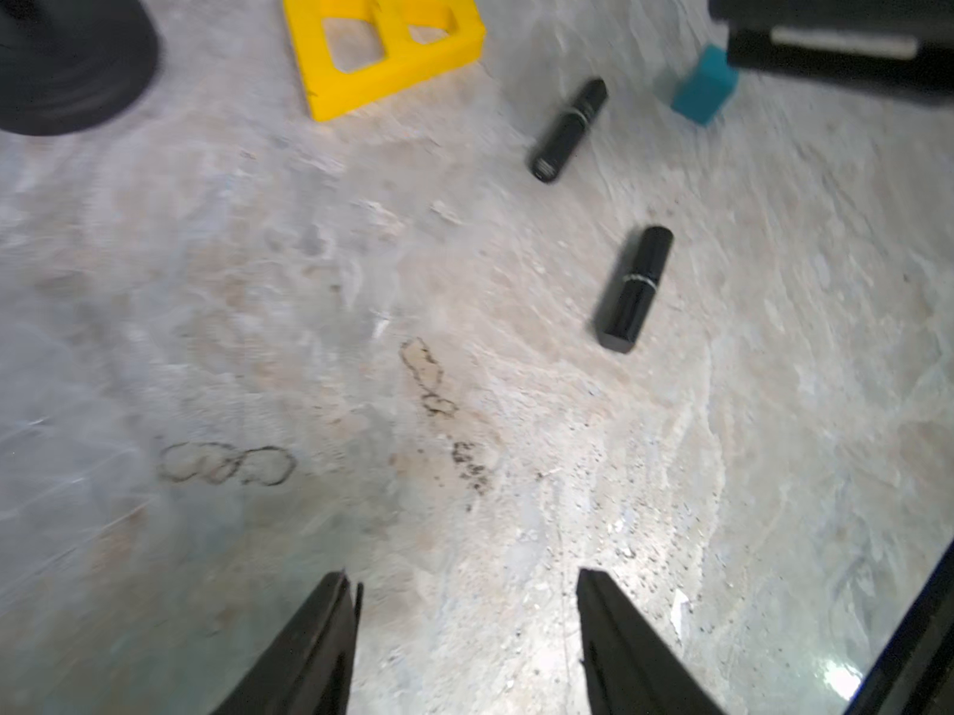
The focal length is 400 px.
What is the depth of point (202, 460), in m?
0.19
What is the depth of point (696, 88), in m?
0.28
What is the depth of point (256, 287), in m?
0.22
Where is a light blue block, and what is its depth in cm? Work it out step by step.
Pixel: (706, 90)
Edges: (690, 75), (727, 99)
Span in pixels = √((727 − 690)² + (99 − 75)²) = 44 px
Real span ≈ 3.0 cm
Depth = focal length × real span ÷ span in pixels = 400 × 3.0 ÷ 44 = 27.3 cm
